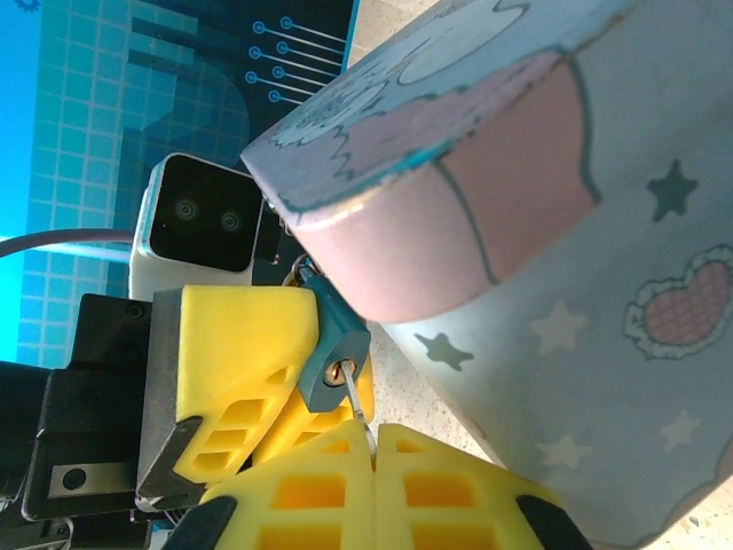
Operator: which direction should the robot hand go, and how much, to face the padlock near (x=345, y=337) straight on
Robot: left by 0.006 m, up by 0.017 m
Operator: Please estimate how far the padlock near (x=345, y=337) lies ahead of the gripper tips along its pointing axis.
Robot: 0.015 m
